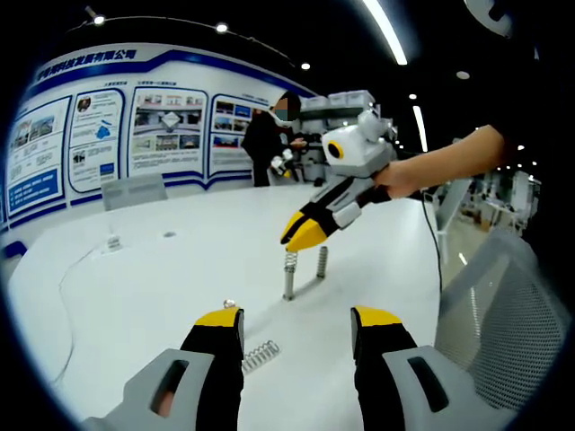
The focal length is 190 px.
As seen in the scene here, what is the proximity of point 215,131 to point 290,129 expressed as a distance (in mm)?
1021

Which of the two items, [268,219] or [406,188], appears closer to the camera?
[406,188]

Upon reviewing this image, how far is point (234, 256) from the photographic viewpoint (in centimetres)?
37.8

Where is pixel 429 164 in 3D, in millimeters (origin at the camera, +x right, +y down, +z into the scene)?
(191, -78, 210)

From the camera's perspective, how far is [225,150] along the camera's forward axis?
2231 millimetres

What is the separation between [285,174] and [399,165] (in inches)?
53.55

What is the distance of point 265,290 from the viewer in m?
0.281

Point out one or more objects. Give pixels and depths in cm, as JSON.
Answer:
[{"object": "loose spring", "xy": [261, 355], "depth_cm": 16.1}]

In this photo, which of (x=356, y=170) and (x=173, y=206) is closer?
(x=356, y=170)

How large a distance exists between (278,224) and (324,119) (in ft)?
10.025

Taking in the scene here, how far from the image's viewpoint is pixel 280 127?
159.5cm

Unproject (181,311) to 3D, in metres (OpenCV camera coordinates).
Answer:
(-0.155, 0.126, 0.208)

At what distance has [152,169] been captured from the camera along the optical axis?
5.184ft

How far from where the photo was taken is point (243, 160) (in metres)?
2.491

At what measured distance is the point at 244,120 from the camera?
2.300 meters

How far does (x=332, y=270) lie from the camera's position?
0.348 metres

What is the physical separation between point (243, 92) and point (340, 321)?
2785 millimetres

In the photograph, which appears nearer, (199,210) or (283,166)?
(199,210)
